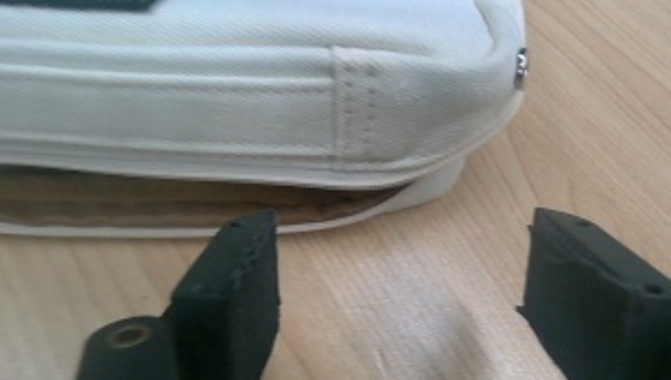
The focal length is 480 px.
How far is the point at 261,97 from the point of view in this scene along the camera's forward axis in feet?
0.35

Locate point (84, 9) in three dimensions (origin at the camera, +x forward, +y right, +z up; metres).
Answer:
(0.106, -0.054, 0.038)

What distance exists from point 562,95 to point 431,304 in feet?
0.30

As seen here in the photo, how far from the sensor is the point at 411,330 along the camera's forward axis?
0.13 metres

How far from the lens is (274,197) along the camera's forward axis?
0.480 feet

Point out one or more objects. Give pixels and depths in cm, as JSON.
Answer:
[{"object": "white pouch", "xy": [226, 75], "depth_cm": 10.4}, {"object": "wooden table", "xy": [665, 86], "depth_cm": 16.8}]

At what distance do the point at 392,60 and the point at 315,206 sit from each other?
57mm

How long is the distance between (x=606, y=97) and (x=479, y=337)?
10.1cm

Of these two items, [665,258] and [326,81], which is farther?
[665,258]

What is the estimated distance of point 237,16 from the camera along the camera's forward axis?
104 millimetres

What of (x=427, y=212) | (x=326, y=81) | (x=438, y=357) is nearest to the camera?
(x=326, y=81)

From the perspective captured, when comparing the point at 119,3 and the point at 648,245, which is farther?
the point at 648,245

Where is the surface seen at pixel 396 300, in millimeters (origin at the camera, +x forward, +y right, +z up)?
(135, 18, -32)

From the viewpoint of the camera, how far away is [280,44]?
0.10 m

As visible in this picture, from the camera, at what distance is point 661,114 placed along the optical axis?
0.16m

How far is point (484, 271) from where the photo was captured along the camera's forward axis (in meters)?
0.14

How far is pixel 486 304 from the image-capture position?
134 millimetres

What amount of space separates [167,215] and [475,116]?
95mm
